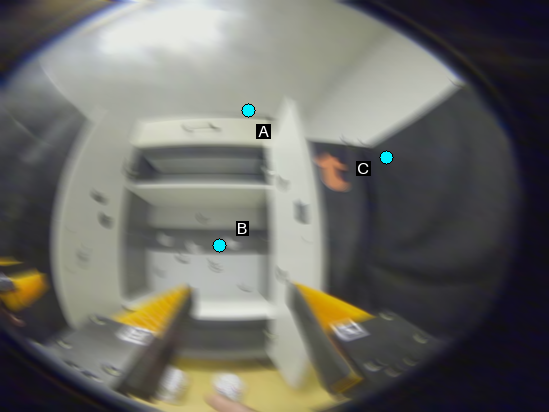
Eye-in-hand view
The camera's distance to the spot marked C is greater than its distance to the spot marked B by 0.374 m.
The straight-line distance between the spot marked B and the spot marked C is 1.252 m.
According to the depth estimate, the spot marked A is 2.069 m from the camera.
